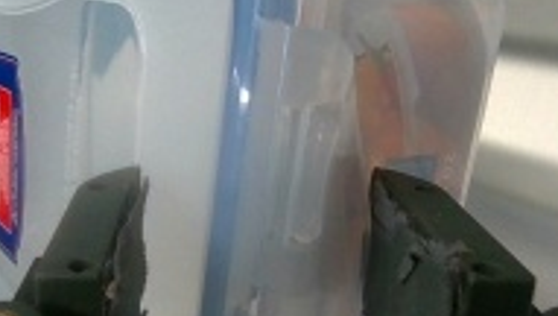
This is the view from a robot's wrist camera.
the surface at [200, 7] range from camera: 0.09 metres.
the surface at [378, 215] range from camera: 0.10 metres.
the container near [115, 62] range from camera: 0.12 metres.
